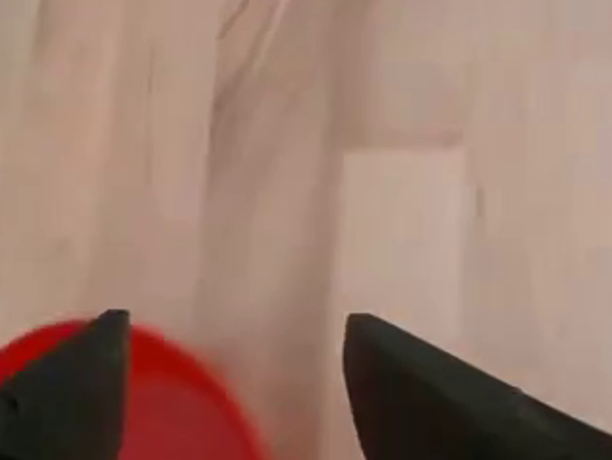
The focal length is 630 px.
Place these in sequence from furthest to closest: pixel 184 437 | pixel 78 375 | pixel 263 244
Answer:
pixel 263 244
pixel 184 437
pixel 78 375

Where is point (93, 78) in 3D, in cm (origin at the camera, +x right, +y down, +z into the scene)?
(-9.5, -6.8, 26.7)

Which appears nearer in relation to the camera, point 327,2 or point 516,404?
point 516,404

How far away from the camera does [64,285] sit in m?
0.246

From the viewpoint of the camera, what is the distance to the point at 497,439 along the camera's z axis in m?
0.069

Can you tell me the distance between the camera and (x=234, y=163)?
24.6 centimetres

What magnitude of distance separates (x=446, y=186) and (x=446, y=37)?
57 mm

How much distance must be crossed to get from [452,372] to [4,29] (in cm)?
28.3

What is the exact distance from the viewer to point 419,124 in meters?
0.237

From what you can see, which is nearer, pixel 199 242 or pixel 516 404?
pixel 516 404

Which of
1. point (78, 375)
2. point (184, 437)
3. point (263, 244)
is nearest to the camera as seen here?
point (78, 375)

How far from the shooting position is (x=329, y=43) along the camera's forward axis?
0.251 meters

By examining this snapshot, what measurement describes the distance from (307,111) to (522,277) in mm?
96

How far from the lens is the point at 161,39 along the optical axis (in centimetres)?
26.5

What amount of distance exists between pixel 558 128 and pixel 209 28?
13.9 centimetres

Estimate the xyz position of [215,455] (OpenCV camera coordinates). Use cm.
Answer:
(-3.1, 7.6, 21.1)

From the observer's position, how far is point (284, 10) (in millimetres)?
258

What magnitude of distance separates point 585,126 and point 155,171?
0.509ft

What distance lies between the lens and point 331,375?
0.221 meters

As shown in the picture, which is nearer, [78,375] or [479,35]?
[78,375]

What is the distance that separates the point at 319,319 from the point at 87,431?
15.6 cm

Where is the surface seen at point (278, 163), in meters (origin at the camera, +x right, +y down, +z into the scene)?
(-0.011, -0.026, 0.242)

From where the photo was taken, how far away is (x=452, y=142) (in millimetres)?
233
